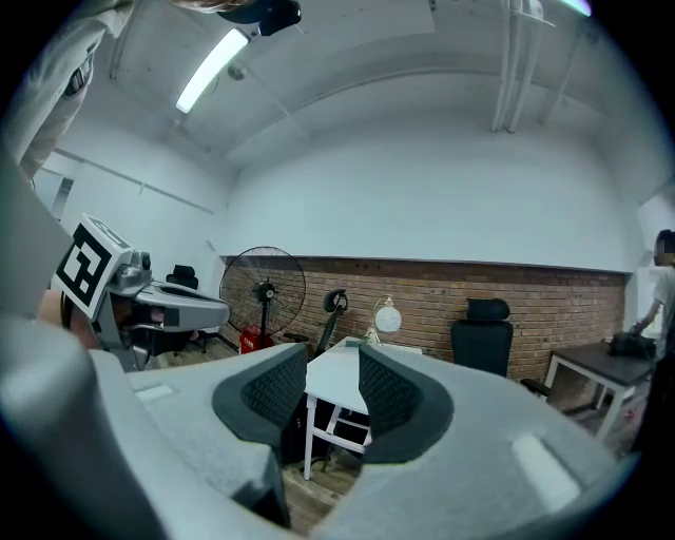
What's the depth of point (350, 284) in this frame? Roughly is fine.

About 143 cm.

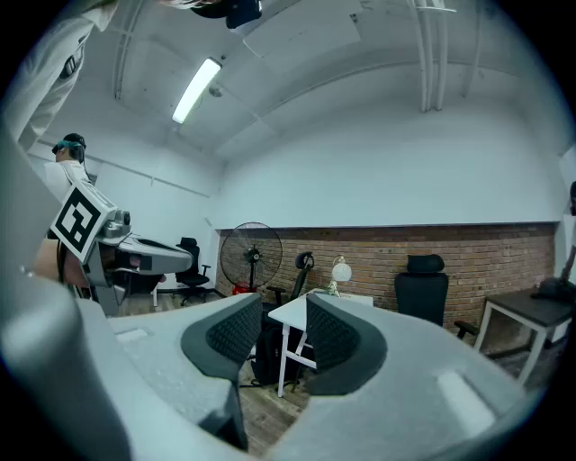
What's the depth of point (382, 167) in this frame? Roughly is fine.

About 113 cm.

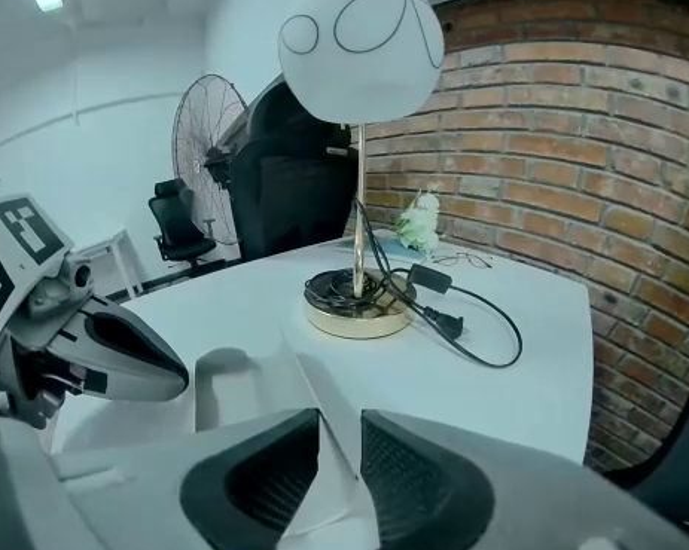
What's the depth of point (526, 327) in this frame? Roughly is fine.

About 24 cm.

